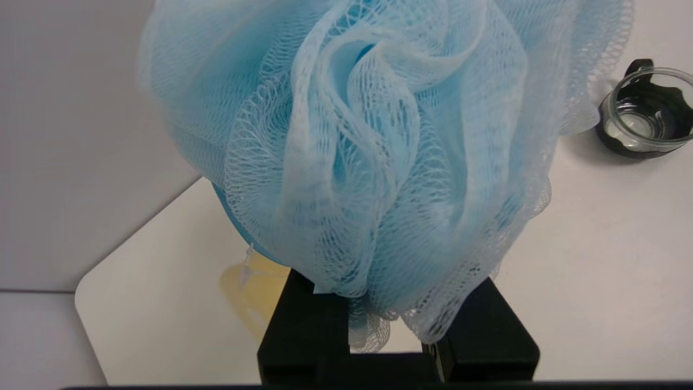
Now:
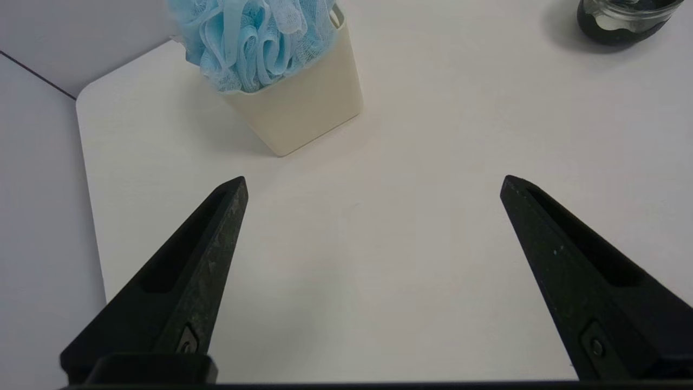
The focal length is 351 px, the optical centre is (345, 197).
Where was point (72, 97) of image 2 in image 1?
[71, 293]
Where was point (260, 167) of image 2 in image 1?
hidden
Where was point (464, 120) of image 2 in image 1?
[509, 257]
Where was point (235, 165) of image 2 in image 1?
hidden
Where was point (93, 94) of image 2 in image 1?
[94, 286]
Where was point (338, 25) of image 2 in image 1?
hidden
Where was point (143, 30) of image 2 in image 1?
[134, 209]
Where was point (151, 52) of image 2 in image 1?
[146, 224]
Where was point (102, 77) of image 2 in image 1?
[98, 263]
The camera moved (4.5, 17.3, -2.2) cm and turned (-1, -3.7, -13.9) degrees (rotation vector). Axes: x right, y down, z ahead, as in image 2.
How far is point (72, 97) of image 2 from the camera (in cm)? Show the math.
Match in image 1: (71, 293)
Lens distortion: small
Without the rotation = (71, 293) rotated by (1, 3.7, 13.9) degrees = (93, 220)
Shift in y = 220 - 97 = 123 px
Pixels from centre = 220 - 197 = 23 px
Depth = (focal length · move down - pixels from centre · move ahead) / shift = (351 · 17.3 - 23 · (-2.2)) / 123 = (6072.3 - (-50.6)) / 123 = 6122.9 / 123 = 49.8 cm
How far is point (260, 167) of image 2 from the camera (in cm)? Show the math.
Match in image 1: hidden, so can't triangulate
Estimated depth ≈ 38.8 cm
